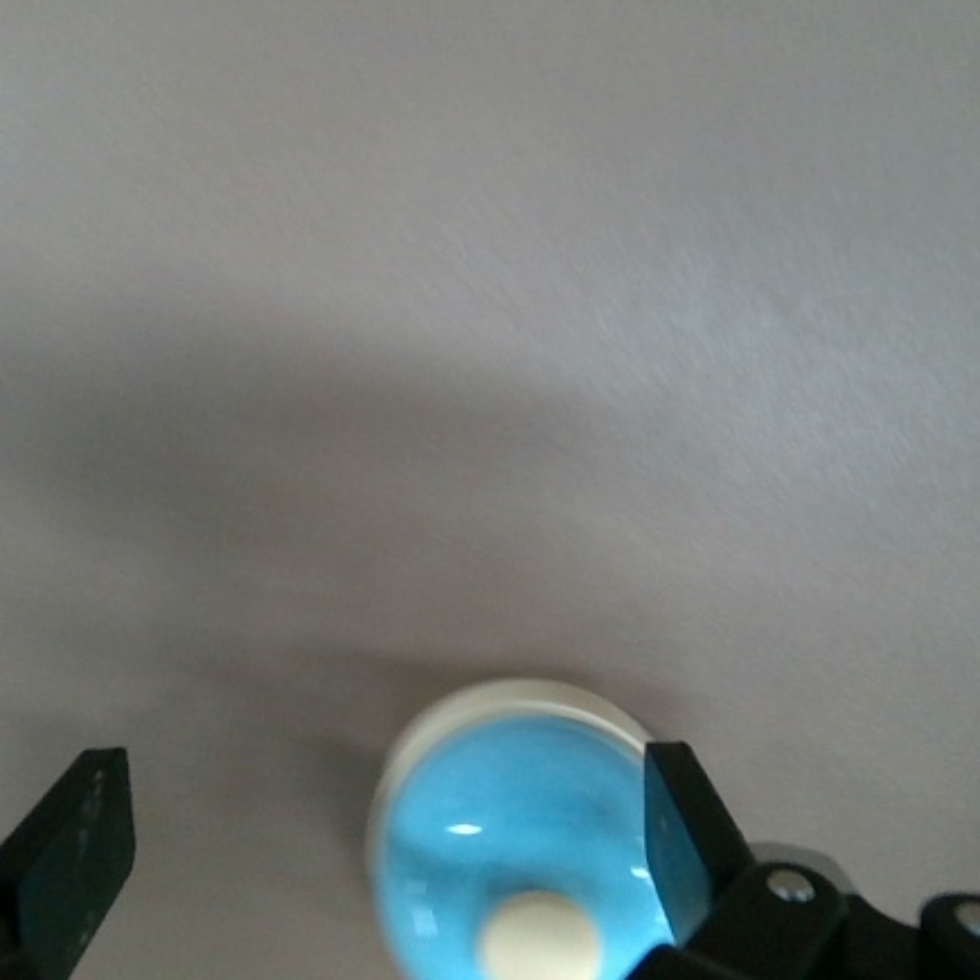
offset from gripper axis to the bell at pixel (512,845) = 2.2 cm to the right / 0.8 cm down
